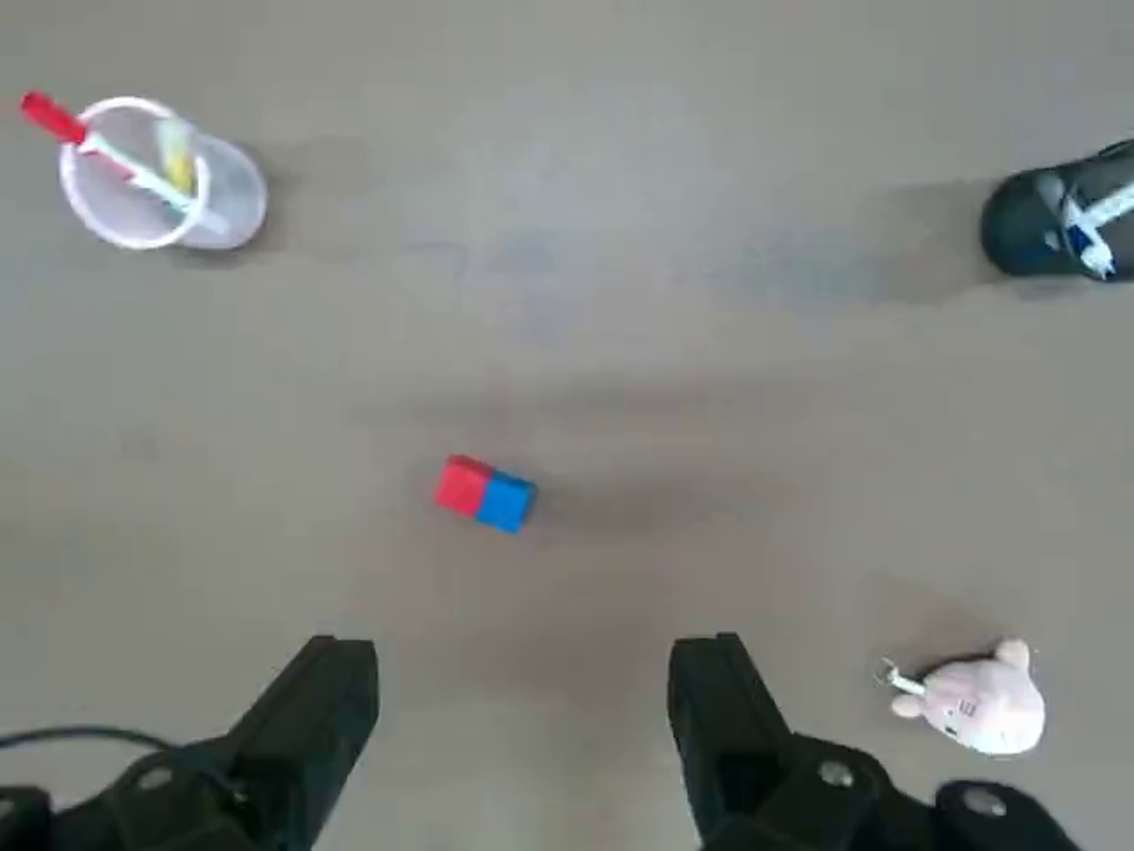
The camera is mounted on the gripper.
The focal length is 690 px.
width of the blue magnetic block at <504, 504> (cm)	3.6
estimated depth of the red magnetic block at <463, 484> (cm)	53.9
